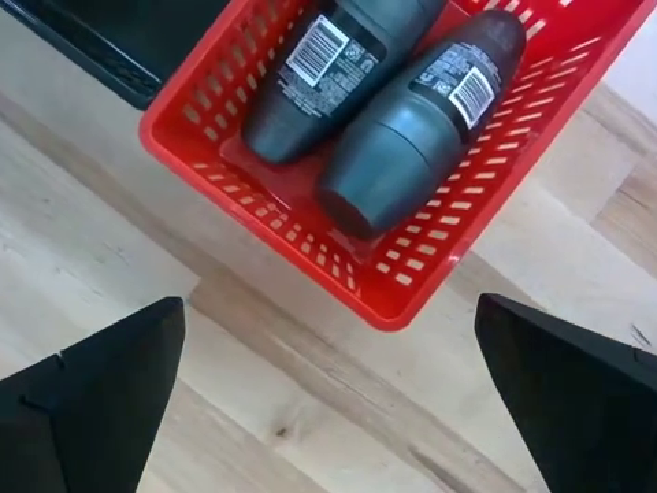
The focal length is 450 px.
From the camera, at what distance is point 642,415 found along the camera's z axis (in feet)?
0.22

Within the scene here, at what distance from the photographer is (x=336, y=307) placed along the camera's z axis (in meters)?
0.21

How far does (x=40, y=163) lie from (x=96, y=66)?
3.07 inches

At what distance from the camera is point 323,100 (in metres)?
0.18

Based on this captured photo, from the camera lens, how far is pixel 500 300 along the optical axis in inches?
4.07

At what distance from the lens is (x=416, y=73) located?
176 millimetres

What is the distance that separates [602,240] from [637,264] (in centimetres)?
2.1

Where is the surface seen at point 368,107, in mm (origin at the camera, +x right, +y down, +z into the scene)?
(15, -54, 176)

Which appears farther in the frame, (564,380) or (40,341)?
(40,341)

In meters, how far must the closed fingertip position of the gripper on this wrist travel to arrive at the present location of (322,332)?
0.10

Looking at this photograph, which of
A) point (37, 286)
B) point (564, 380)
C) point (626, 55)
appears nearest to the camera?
point (564, 380)

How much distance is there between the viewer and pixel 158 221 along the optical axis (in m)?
0.20

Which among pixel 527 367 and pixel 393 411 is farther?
pixel 393 411

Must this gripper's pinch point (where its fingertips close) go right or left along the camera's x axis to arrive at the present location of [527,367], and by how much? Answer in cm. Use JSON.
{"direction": "right", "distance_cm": 3.6}

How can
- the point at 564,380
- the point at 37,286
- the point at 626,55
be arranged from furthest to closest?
the point at 626,55, the point at 37,286, the point at 564,380

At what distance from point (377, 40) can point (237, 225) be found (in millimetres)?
99

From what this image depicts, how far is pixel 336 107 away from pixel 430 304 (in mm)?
101

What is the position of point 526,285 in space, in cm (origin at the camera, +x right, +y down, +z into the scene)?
(9.4, 1.9, 21.9)

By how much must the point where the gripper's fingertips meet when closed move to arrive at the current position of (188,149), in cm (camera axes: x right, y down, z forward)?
(-5.6, -5.5, 5.6)

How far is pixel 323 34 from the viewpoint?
0.558 feet

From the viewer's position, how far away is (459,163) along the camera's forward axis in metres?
0.18

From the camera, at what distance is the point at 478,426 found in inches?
8.66

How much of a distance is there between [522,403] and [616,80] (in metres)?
0.20

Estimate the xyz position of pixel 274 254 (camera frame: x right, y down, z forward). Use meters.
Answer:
(-0.026, 0.003, 0.208)

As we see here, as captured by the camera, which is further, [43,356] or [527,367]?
[43,356]

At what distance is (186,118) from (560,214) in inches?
6.93

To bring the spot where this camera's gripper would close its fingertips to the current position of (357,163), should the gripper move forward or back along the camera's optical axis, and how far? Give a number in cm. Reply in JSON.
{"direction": "forward", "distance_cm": 5.7}
